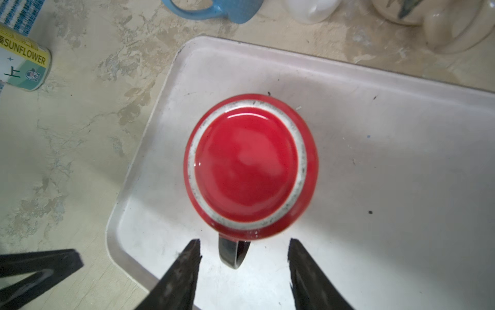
**Need to know: does aligning with the white tray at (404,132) require a leftward move of the jaws?**
No

**Say how the jaws should travel, in their own frame, to arrive at the red mug at (270,170). (in millimeters) No need to be exact. Just the number. Count right and up and forward as positive.**
(16, 30, 32)

**What horizontal-and-vertical displacement aligns the gripper with the blue mug at (238,10)? (in millimeters) No need to be exact. Just the number. Count right and up as positive.**
(-10, 136)

**In gripper-forward terms, how far away is the white tray from the tips? (in millimeters) No need to be exact. Just the number.**
85

